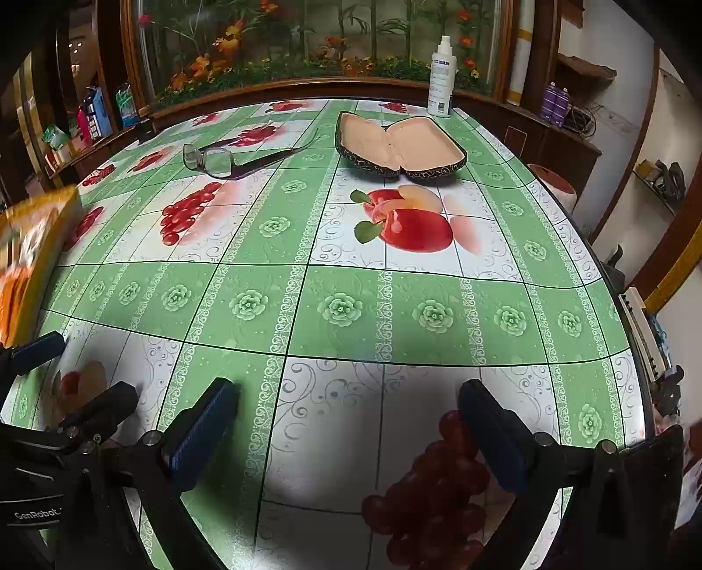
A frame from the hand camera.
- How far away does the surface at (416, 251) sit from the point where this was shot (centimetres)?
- 16.8 centimetres or so.
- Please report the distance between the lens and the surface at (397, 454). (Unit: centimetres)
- It's 9.7 centimetres away.
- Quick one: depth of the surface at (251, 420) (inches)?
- Around 4.2 inches.
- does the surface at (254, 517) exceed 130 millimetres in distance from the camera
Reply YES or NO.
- NO
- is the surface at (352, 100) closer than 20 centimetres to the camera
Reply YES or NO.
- NO
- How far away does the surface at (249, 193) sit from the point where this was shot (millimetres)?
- It's about 214 millimetres away.
